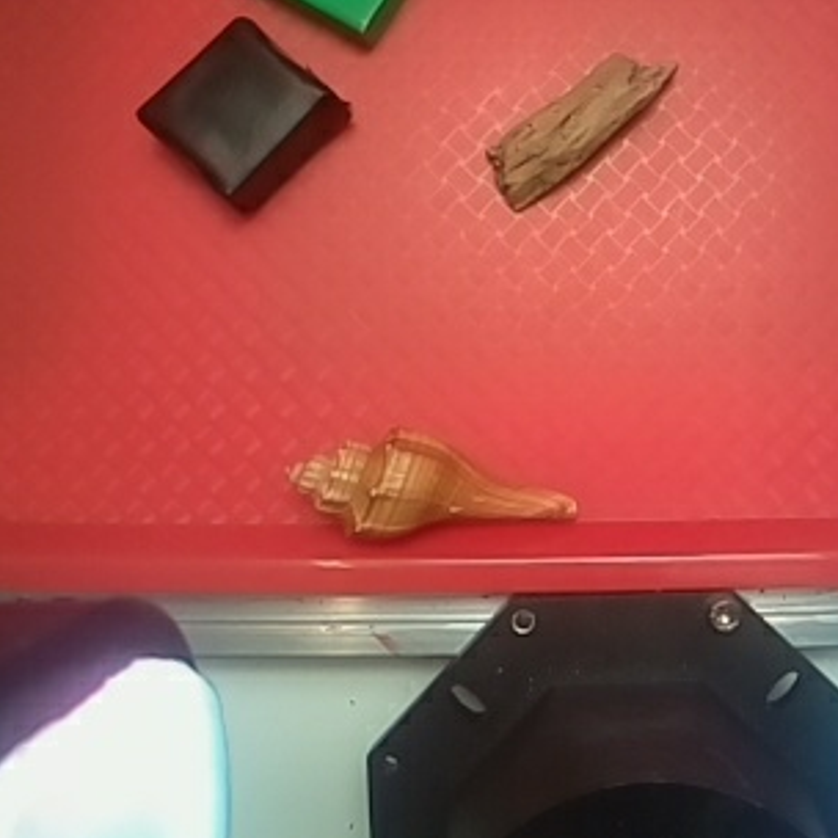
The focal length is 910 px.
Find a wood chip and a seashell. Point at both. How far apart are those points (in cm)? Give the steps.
Wood chip: at (580, 133), depth ≈ 30.0 cm
Seashell: at (423, 483), depth ≈ 27.5 cm
Offset across the image ≈ 12.1 cm
Depth offset = 30.0 - 27.5 = 2.5 cm
Total distance = sqrt(offset across the image^2 + depth offset^2) = sqrt(12.1^2 + 2.5^2) = 12.4 cm
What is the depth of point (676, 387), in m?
0.30
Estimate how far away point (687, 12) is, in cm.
31.3
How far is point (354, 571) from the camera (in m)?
0.28
